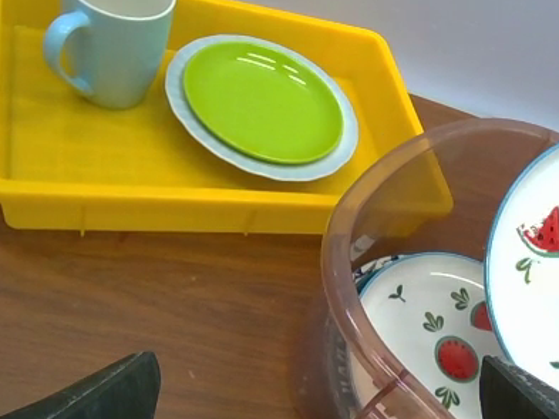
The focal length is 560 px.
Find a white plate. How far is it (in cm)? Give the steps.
Location: (333, 161)
Edges: (170, 61), (354, 153)
Apparent span = sqrt((354 - 170)**2 + (153 - 61)**2) = 206 px
True span ~ 18.1 cm
Distance from the camera = focal length * true span / apparent span = 560 * 18.1 / 206 = 49.2 cm
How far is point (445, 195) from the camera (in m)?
0.471
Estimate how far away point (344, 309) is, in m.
0.280
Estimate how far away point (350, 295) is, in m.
0.283
